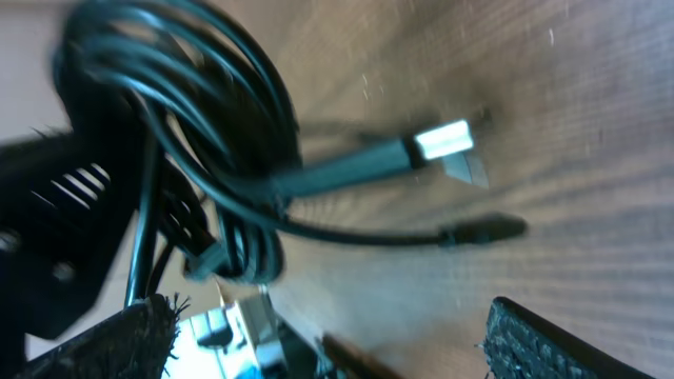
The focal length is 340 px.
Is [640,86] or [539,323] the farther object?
[640,86]

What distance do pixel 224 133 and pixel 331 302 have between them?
39.3 centimetres

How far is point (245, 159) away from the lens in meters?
0.10

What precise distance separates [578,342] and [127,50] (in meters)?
0.13

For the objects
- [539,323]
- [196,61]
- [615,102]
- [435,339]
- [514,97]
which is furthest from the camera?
[435,339]

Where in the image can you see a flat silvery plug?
(442,141)

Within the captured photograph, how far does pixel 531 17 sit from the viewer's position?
0.13 metres

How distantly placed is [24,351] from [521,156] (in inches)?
8.18

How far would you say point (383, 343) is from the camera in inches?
13.61

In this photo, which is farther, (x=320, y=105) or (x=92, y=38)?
(x=320, y=105)

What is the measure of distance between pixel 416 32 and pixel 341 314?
34.5cm

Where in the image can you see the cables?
(211,125)

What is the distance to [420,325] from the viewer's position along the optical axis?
0.27m

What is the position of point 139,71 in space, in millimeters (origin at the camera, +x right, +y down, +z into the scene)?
(-57, -34, 99)

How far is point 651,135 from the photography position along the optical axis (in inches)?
4.39

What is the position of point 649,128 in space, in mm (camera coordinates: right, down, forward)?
(104, -19, 111)

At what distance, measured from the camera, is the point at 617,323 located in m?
0.14

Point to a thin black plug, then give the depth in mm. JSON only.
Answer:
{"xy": [484, 227], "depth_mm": 185}

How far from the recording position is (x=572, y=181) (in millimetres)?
137

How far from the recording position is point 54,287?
0.12 metres
